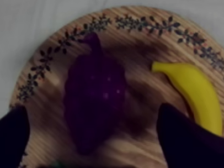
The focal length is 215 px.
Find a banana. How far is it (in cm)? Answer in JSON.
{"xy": [197, 95], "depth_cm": 21.2}
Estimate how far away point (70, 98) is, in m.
0.213
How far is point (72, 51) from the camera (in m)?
0.264
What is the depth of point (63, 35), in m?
0.268
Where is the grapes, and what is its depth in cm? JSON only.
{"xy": [95, 95], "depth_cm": 20.5}
